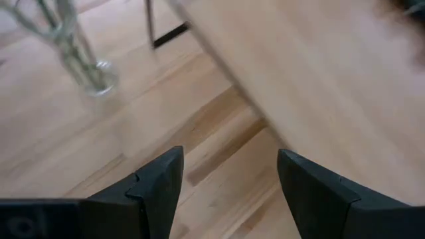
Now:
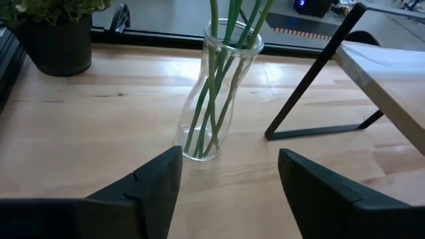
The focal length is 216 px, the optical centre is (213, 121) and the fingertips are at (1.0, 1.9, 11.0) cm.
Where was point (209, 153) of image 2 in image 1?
[107, 83]
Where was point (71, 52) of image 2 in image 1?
out of view
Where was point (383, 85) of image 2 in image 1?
[192, 14]
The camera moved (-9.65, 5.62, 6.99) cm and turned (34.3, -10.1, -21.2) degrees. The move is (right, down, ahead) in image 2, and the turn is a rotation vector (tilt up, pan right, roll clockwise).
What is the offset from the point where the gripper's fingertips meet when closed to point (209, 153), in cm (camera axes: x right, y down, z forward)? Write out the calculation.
Match in image 1: (107, 83)
Lens distortion: small
With the camera's turn undone = (107, 83) rotated by (-34.3, 10.1, 21.2) degrees = (145, 184)
Parallax in x = 145 - 209 = -64 px
Pixels from centre = 145 - 213 = -68 px
Depth = (focal length * move right - pixels from centre * move ahead) / parallax = (216 * (-9.65) - (-68) * 6.99) / (-64) = (-2084.4 - (-475.32)) / (-64) = -1609.08 / (-64) = 25.1 cm
Right of the camera = (x - centre x) * depth / focal length = (209 - 213) * 25.1 / 216 = -0.5 cm
Down from the camera = (y - centre y) * depth / focal length = (153 - 121) * 25.1 / 216 = 3.7 cm
Offset = (right, down, depth) - fingertips = (-0.5, 3.7, 25.1) - (1.0, 1.9, 11.0) = (-1.5, 1.8, 14.1) cm
If I closed now, would that point be between the fingertips? no
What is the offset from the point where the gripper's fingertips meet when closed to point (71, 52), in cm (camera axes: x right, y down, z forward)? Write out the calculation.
Match in image 1: out of view, so can't triangulate
Estimated depth ≈ 25.1 cm
Right of the camera ≈ -16.8 cm
Down from the camera ≈ -8.2 cm
Offset = (right, down, depth) - fingertips = (-16.8, -8.2, 25.1) - (1.0, 1.9, 11.0) = (-17.8, -10.1, 14.1) cm
If I closed now, would that point be between the fingertips? no
